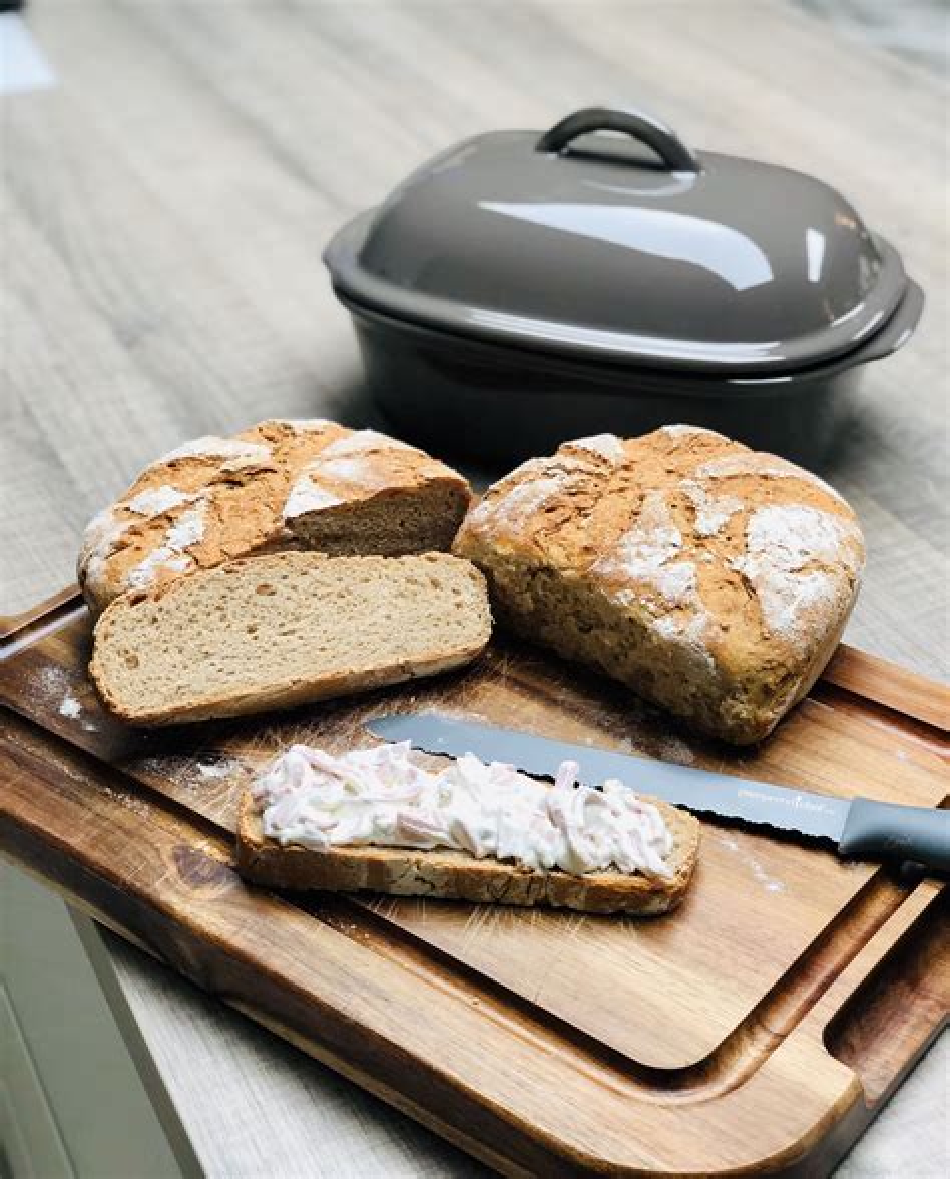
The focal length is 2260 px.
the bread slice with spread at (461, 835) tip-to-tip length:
195 mm
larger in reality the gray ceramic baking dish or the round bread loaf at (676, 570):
The gray ceramic baking dish
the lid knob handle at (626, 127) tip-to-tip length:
82 mm
